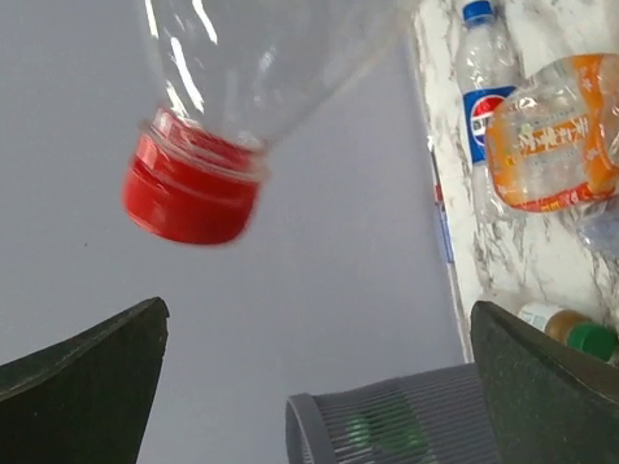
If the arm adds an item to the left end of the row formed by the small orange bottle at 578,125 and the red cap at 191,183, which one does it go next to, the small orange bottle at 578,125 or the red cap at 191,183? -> The red cap.
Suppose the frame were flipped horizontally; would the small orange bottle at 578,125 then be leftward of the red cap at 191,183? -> Yes.
